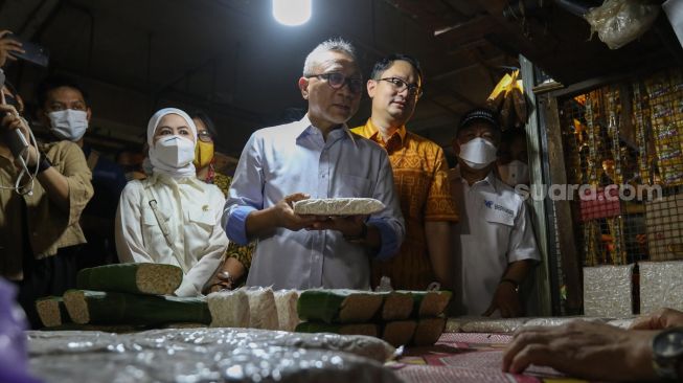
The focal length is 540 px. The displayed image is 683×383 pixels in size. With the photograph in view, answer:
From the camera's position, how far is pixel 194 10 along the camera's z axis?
687cm

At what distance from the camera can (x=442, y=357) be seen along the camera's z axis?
1343mm

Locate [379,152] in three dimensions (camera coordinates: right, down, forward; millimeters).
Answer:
(188, -196, 2699)

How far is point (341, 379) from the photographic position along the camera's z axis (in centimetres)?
62

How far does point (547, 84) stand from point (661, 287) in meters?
1.59

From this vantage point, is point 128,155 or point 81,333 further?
point 128,155

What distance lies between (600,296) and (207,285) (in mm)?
2045

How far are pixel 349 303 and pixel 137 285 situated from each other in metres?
0.66

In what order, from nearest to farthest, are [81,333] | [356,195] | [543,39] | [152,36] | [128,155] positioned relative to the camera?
[81,333]
[356,195]
[543,39]
[128,155]
[152,36]

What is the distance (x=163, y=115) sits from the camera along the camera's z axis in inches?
130

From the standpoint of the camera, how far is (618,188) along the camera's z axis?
3.20 metres

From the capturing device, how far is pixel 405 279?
2941 mm

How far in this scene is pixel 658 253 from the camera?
2938 mm

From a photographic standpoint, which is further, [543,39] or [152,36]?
[152,36]

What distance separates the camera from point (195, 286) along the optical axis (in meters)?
2.70

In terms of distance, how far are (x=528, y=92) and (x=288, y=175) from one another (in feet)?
6.70

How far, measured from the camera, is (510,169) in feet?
12.6

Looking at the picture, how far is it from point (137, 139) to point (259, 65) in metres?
2.68

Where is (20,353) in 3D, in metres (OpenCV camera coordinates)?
(-0.33, 0.16, 0.55)

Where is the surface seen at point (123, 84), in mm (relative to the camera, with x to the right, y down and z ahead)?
(-3658, -1803, 9094)

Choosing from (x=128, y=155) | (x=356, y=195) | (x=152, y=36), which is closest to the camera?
(x=356, y=195)

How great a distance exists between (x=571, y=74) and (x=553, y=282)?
51.8 inches

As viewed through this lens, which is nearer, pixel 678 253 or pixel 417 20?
pixel 678 253
